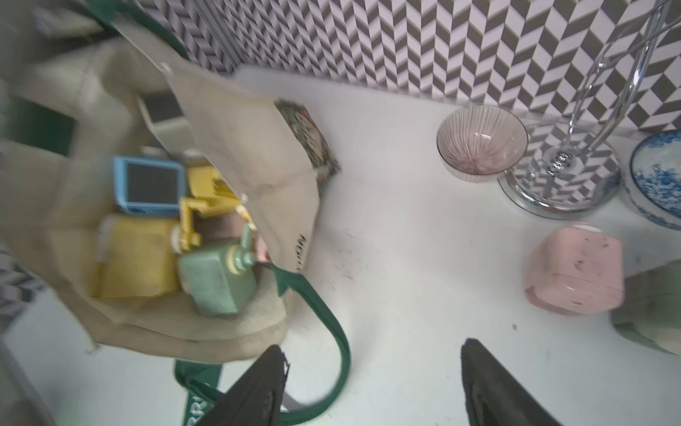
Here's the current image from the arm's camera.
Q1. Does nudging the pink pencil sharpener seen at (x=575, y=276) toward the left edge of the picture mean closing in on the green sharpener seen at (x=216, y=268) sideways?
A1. yes

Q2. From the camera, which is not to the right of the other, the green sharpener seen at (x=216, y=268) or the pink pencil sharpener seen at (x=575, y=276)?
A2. the green sharpener

